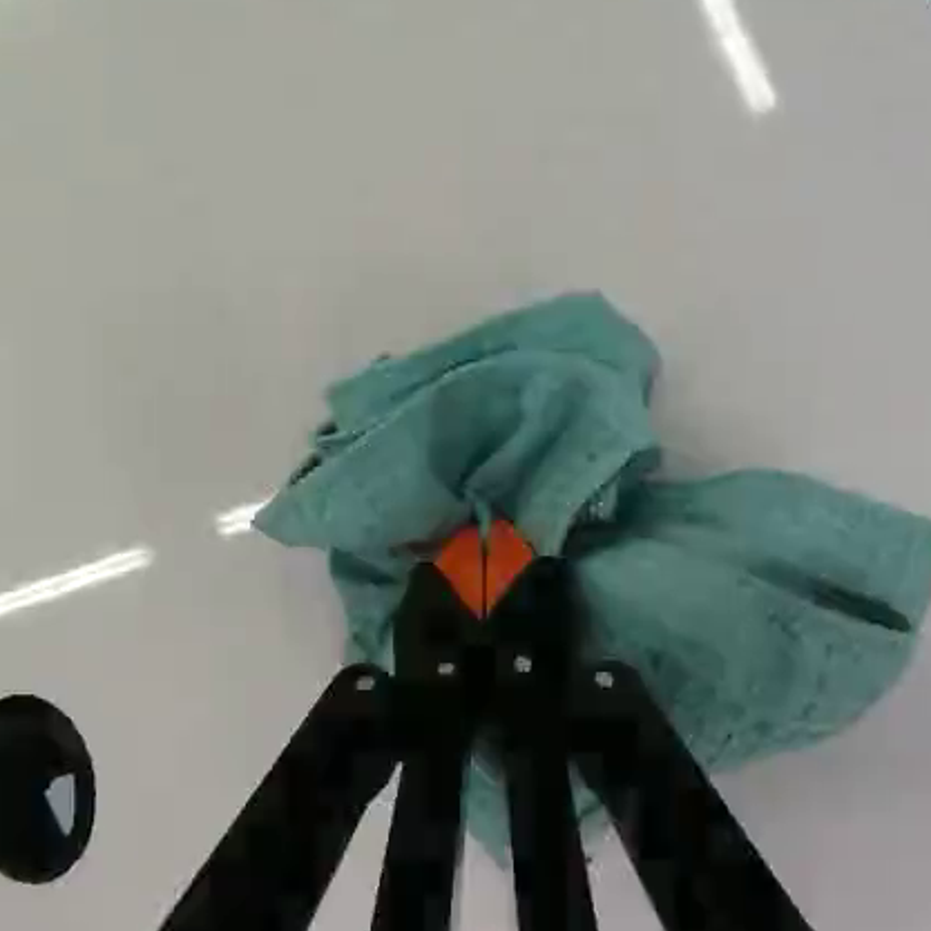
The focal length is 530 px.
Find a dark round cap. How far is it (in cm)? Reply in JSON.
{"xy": [27, 791], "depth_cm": 24.6}
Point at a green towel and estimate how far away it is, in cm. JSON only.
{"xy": [516, 420], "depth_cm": 16.6}
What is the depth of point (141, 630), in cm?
24.0
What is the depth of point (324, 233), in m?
0.243
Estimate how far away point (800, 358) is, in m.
0.198
